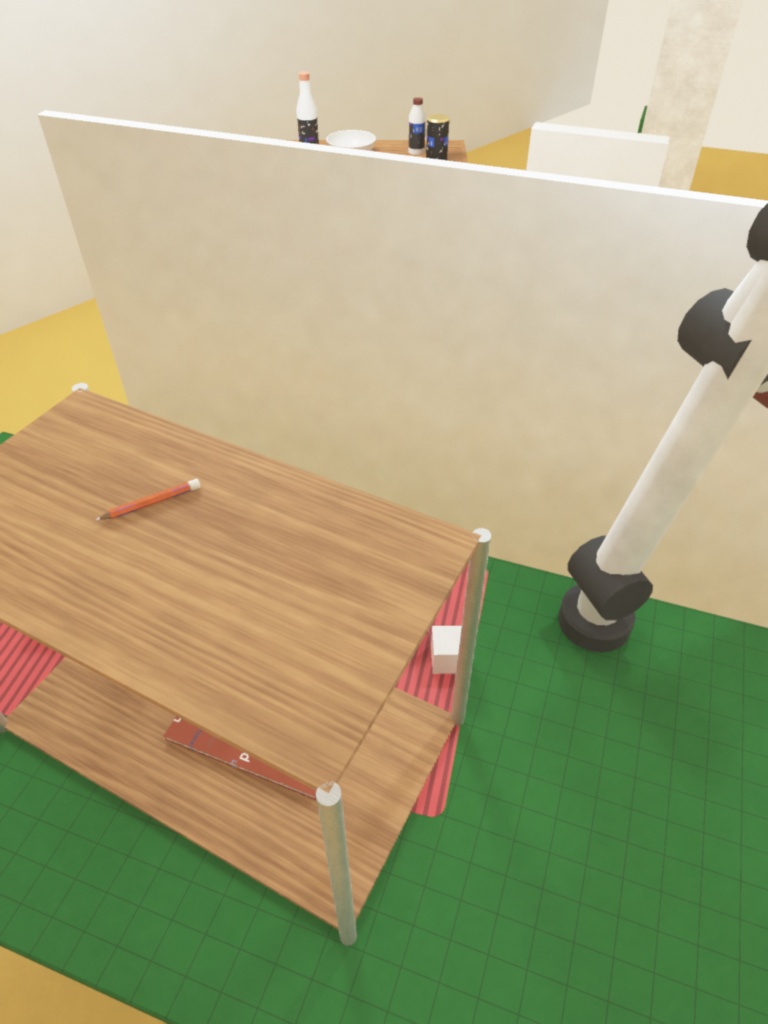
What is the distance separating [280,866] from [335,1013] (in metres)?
0.138

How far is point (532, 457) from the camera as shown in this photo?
1302mm

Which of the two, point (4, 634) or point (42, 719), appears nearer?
point (42, 719)

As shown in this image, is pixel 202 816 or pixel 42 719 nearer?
pixel 202 816

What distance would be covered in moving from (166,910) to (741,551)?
3.498 ft

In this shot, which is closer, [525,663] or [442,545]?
[442,545]

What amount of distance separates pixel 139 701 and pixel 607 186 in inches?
34.64

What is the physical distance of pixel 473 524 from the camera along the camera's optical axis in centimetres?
146.9

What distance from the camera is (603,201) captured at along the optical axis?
0.968 meters

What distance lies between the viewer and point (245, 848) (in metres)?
0.751

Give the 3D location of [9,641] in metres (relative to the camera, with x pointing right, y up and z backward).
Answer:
(-0.483, -0.167, -0.941)

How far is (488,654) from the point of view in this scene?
92.4cm

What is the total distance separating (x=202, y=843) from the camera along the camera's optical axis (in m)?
0.755

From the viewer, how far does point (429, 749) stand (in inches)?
32.53

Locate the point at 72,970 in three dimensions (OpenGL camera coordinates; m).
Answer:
(-0.291, -0.429, -0.683)

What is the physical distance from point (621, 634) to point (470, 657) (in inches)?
10.02

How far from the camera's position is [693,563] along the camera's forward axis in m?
1.342

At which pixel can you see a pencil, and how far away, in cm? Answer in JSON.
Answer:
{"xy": [150, 500], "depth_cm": 65.6}
